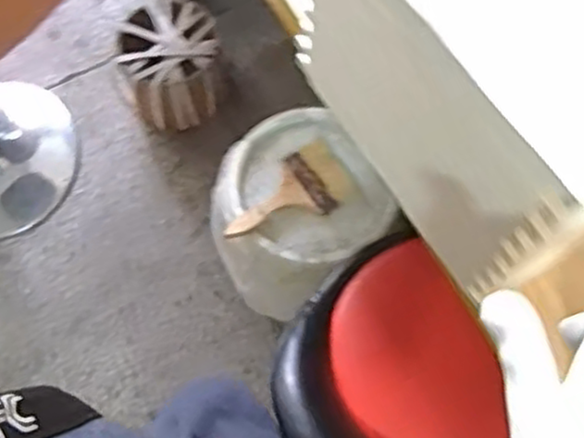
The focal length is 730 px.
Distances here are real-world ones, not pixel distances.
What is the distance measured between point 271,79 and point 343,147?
1.731 ft

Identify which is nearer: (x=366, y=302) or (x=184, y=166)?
(x=366, y=302)

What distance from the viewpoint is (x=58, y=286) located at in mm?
1454

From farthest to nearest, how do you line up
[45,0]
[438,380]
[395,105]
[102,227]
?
[102,227] → [438,380] → [395,105] → [45,0]

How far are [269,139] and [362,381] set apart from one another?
0.39 m

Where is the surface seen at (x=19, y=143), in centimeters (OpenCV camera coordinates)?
(-57.4, -15.7, 153.3)

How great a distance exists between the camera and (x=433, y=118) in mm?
517

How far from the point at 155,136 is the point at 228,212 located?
1.926 feet

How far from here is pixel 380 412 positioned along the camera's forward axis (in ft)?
2.78

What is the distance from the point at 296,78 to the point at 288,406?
34.93 inches

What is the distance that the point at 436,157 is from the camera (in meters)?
0.54

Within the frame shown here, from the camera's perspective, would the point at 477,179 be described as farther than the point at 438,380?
No

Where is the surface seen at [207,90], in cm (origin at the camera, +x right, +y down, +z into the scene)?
(-17.2, -26.0, 149.1)

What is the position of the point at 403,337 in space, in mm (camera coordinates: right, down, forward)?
(134, 143, 878)

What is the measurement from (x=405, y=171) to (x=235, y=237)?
17.63 inches

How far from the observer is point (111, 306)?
143.7 centimetres

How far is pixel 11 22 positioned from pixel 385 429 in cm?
62.5

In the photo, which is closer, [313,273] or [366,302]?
[366,302]

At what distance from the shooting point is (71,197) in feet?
4.99

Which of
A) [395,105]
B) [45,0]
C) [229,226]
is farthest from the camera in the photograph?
[229,226]

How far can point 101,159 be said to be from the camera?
1551 mm

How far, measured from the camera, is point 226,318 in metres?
1.43

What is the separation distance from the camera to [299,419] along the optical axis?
0.80m
